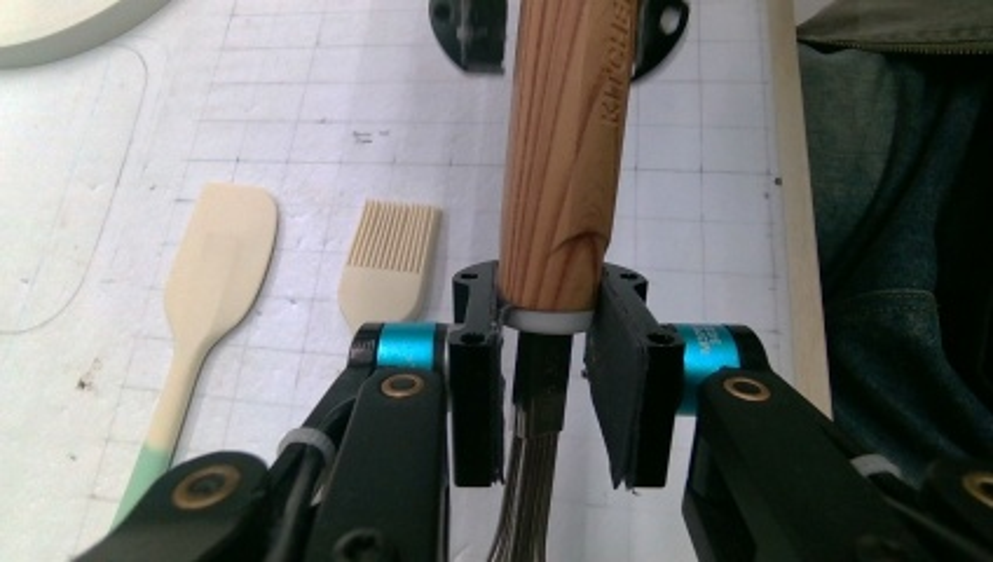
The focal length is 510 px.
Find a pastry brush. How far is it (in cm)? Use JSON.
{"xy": [389, 258], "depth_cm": 18.8}
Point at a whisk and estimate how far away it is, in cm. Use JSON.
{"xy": [565, 151], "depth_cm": 8.0}
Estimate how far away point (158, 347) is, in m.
0.20
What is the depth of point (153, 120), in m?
0.23
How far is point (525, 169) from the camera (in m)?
0.08
